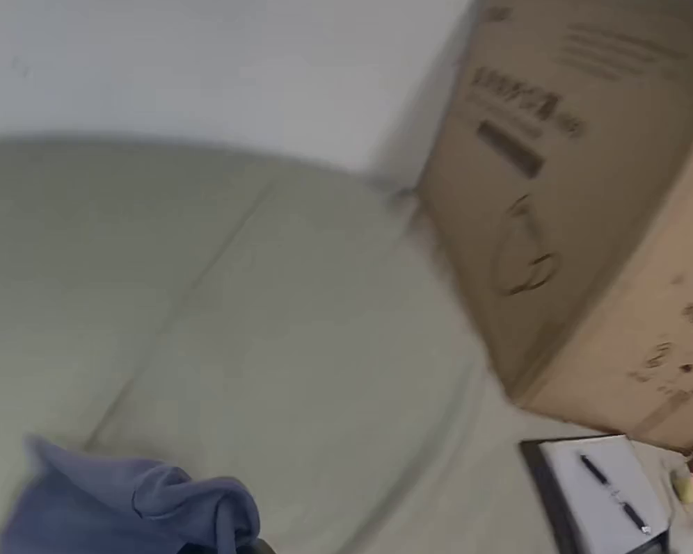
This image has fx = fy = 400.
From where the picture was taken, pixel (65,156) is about sixty-two centimetres away.
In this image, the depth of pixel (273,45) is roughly seventy-two centimetres.
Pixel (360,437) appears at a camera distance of thirty-two centimetres.
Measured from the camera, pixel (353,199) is seventy-four centimetres away.
